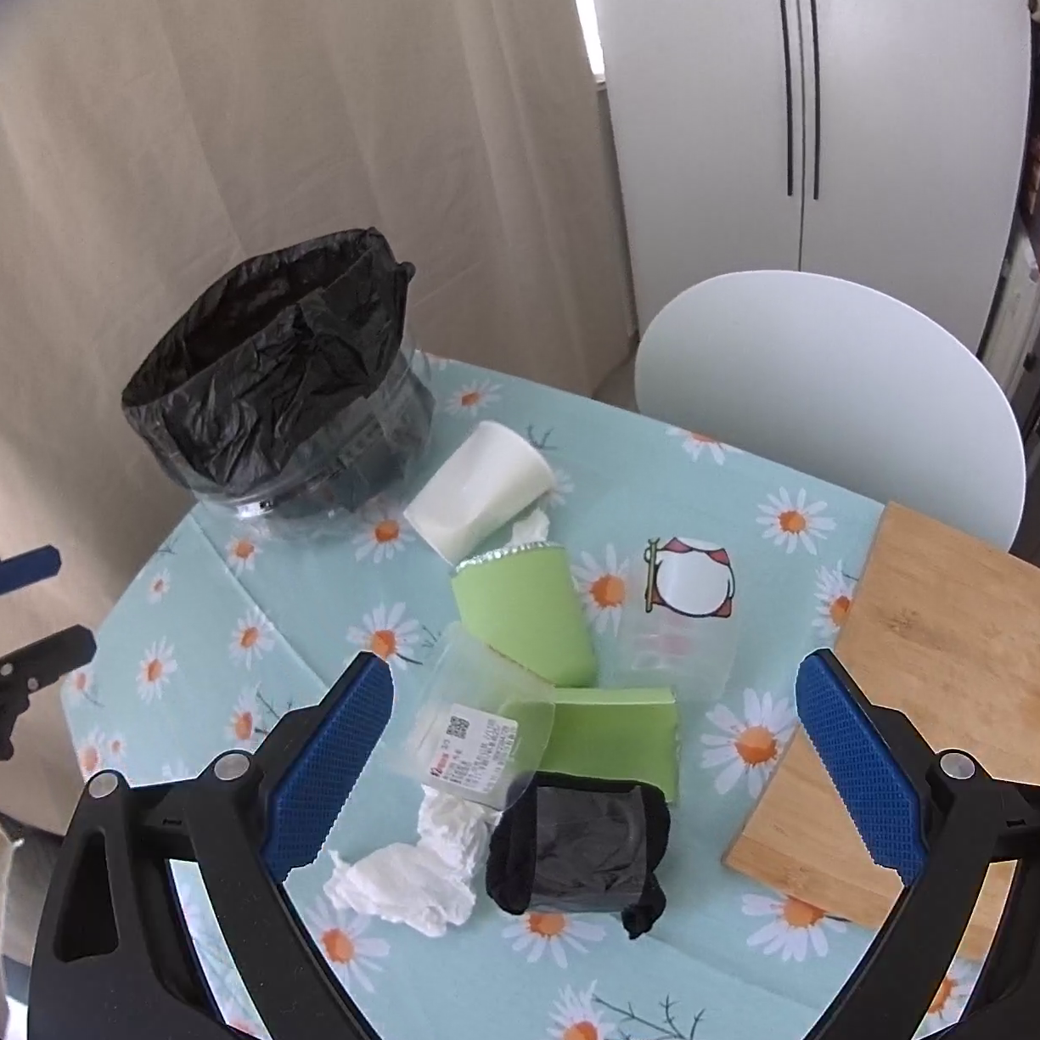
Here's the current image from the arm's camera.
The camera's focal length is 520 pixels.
the white paper cup at column 497, row 471, width
[A] 0.090 m [B] 0.151 m
Answer: A
